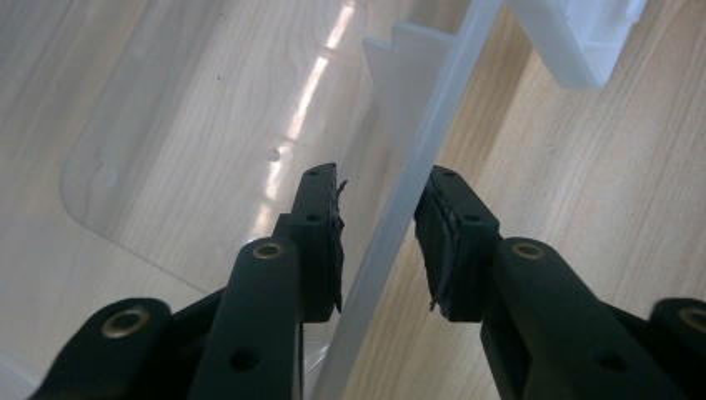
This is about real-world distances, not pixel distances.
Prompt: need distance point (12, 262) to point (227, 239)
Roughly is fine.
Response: 12 centimeters.

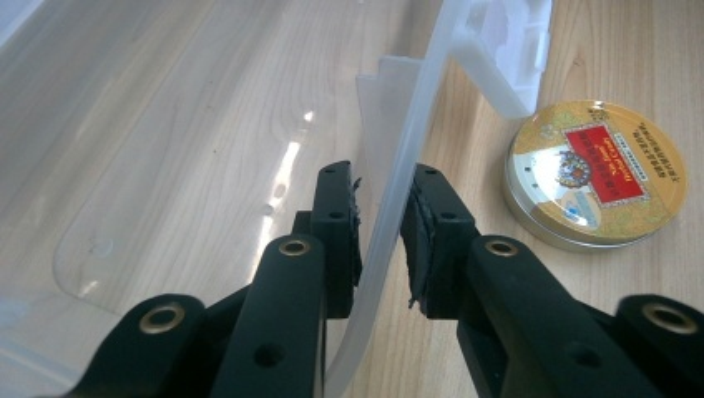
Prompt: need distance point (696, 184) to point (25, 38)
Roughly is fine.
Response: 43 centimeters.

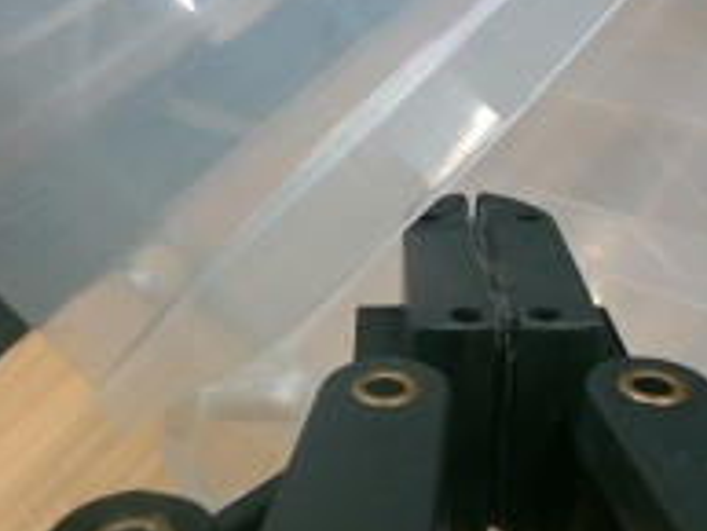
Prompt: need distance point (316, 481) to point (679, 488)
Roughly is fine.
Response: 3 centimeters.

